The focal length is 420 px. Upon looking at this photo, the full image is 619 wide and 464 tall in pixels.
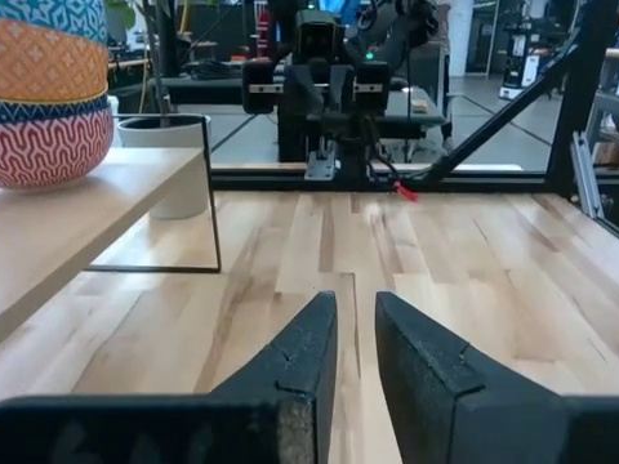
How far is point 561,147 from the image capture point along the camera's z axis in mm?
687

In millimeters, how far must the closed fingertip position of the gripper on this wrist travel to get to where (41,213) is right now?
257

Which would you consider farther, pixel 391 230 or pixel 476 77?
pixel 476 77

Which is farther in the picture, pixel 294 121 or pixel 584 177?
pixel 294 121

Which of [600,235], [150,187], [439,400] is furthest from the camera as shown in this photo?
[600,235]

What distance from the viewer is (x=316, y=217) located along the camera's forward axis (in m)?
0.637

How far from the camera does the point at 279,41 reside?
1.798 feet

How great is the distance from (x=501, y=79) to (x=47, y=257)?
5169 millimetres

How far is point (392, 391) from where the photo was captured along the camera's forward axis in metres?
0.088

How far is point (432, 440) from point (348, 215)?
57.8 centimetres

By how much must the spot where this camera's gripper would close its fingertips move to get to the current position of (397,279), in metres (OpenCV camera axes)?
(0.088, 0.033, 0.364)

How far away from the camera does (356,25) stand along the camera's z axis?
0.654m

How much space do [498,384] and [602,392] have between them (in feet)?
1.113

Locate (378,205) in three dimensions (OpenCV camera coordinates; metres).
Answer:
(0.112, -0.043, 0.679)

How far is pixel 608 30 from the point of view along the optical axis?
0.602 meters

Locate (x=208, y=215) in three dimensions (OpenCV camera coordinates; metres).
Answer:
(-0.156, -0.025, 0.648)

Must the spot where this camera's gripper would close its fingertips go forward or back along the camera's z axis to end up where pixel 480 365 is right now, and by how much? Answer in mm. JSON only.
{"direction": "back", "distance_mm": 43}

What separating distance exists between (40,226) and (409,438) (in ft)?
0.859

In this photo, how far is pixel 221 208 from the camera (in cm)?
67.6

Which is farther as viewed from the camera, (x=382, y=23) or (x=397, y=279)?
(x=382, y=23)

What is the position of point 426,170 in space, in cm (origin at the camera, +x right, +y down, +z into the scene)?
(20.5, -10.7, 73.0)

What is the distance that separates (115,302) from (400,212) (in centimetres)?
42.1

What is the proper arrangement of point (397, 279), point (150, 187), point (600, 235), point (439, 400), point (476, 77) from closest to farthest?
point (439, 400), point (150, 187), point (397, 279), point (600, 235), point (476, 77)

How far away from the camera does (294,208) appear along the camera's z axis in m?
0.672

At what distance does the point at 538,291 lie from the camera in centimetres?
44.2

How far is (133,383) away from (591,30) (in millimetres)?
753

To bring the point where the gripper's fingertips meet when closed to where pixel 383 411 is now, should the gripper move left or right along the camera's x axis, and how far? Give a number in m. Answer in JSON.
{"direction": "right", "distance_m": 0.042}
